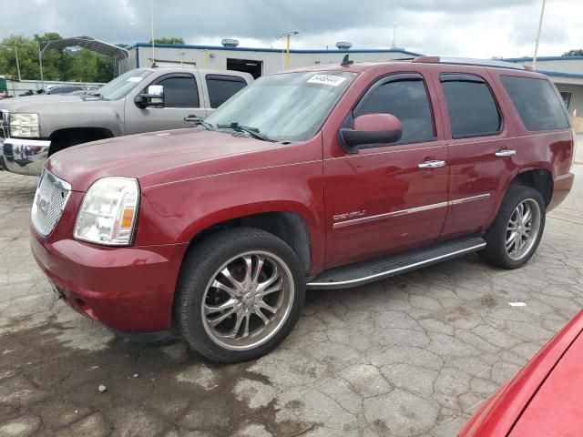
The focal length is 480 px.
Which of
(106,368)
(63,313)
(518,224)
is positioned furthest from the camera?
(518,224)

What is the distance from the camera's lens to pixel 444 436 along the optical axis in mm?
2336

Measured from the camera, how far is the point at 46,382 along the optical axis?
2.72 m

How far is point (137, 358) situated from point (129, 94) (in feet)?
16.0

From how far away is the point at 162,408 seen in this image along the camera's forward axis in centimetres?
253

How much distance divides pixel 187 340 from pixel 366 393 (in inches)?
42.0

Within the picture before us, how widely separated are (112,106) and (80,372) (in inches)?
185

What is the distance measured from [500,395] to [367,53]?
32118mm

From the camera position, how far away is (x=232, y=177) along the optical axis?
276 centimetres

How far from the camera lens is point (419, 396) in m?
2.65

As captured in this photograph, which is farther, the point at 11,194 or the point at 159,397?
the point at 11,194

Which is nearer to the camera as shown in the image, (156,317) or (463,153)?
(156,317)

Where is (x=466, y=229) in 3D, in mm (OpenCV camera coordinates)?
(1552, 101, 4215)

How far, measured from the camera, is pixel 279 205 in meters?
2.92

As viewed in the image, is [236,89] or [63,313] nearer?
[63,313]

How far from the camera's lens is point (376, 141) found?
3.14 m

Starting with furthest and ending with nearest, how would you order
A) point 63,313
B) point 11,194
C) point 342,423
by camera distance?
point 11,194 > point 63,313 > point 342,423

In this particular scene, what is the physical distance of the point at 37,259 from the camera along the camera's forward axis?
2.92m

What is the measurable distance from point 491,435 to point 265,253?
5.89ft

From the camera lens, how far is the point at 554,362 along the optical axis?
1.48 metres

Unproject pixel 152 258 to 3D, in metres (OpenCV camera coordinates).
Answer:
(-0.73, 0.21, 2.52)

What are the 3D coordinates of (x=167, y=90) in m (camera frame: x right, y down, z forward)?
(-1.87, -1.92, 7.15)

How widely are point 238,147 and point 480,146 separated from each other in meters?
2.17
